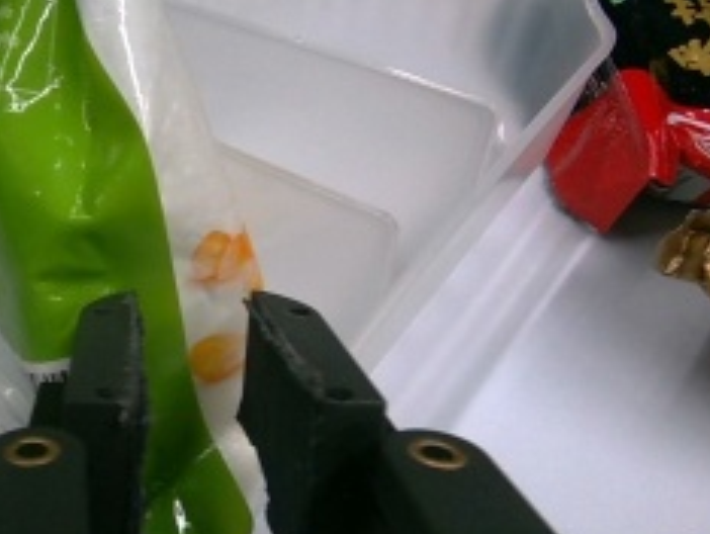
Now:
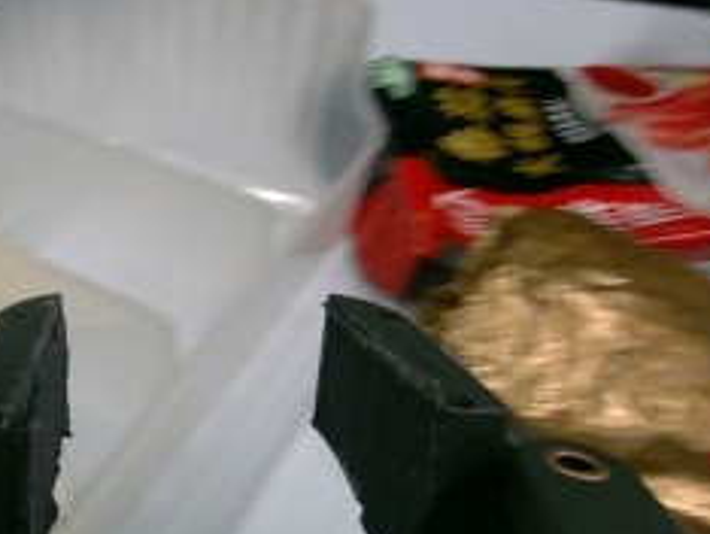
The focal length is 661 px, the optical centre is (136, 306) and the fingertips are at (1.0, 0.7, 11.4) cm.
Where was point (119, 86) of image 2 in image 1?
out of view
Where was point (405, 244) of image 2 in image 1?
[630, 167]
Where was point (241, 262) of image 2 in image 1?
[456, 167]
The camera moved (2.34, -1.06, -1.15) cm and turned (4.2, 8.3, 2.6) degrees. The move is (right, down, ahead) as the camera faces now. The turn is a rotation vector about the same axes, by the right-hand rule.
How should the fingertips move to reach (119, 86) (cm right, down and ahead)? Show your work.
Match in image 1: out of view, so can't triangulate
Depth by eye ≈ 30.4 cm
Right of the camera = (x − centre x) × depth / focal length = (119 − 136) × 30.4 / 661 = -0.8 cm
Down from the camera = (y − centre y) × depth / focal length = (86 − 306) × 30.4 / 661 = -10.1 cm
Offset = (right, down, depth) − fingertips = (-0.8, -10.1, 30.4) − (1.0, 0.7, 11.4) = (-1.8, -10.8, 19.0) cm
Is that point where the fingertips would close? no
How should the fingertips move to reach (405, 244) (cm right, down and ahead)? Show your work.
Match in image 1: (630, 167)
Lens distortion: small
With the camera's turn undone = (630, 167) rotated by (-4.2, -8.3, -2.6) degrees = (485, 209)
Disparity in x = 485 − 405 = 80 px
Pixels from centre = 485 − 136 = 349 px
Depth = (focal length × move right − pixels from centre × move ahead) / disparity = (661 × 2.34 − 349 × (-1.15)) / 80 = (1546.74 − (-401.35)) / 80 = 1948.09 / 80 = 24.4 cm
Right of the camera = (x − centre x) × depth / focal length = (405 − 136) × 24.4 / 661 = 9.9 cm
Down from the camera = (y − centre y) × depth / focal length = (244 − 306) × 24.4 / 661 = -2.3 cm
Offset = (right, down, depth) − fingertips = (9.9, -2.3, 24.4) − (1.0, 0.7, 11.4) = (8.9, -3.0, 13.0) cm
Is that point where the fingertips would close? no
